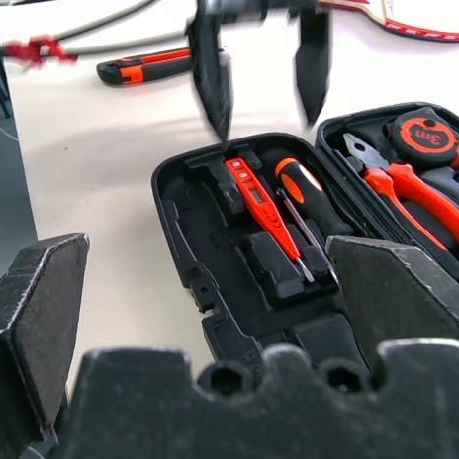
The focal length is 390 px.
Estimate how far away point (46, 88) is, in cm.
41.6
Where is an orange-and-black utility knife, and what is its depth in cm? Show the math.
Location: (134, 69)
Edges: (142, 54), (147, 82)
Size in the image = sqrt((147 - 142)^2 + (82 - 54)^2) = 28 px
Real size ≈ 3.0 cm
Depth = focal length * real size / size in the image = 390 * 3.0 / 28 = 41.8 cm
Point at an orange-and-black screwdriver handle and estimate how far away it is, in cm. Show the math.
Location: (305, 190)
Edges: (300, 209), (324, 192)
Size in the image = sqrt((324 - 300)^2 + (209 - 192)^2) = 29 px
Real size ≈ 2.1 cm
Depth = focal length * real size / size in the image = 390 * 2.1 / 29 = 28.2 cm
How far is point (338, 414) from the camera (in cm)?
4.4
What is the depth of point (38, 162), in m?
0.351
